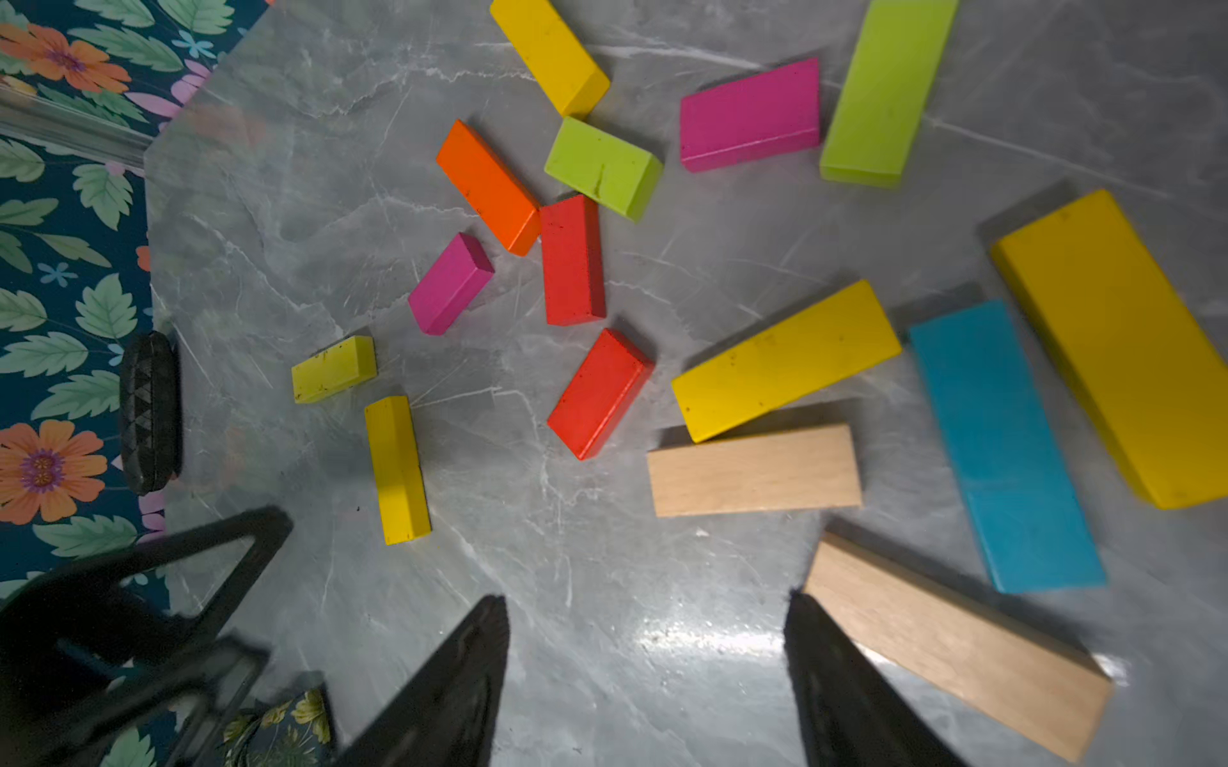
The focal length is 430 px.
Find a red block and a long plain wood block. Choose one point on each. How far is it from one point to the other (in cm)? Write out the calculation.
Red block: at (616, 369), depth ≈ 21.5 cm
Long plain wood block: at (1008, 669), depth ≈ 14.5 cm
Gap across the image ≈ 16.5 cm
Depth gap = 21.5 - 14.5 = 7.0 cm
Straight-line distance = sqrt(gap across the image^2 + depth gap^2) = sqrt(16.5^2 + 7.0^2) = 17.9 cm
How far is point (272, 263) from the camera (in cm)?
39.3
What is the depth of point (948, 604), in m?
0.153
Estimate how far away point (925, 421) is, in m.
0.168
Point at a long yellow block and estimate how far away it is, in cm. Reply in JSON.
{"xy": [838, 337], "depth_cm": 16.9}
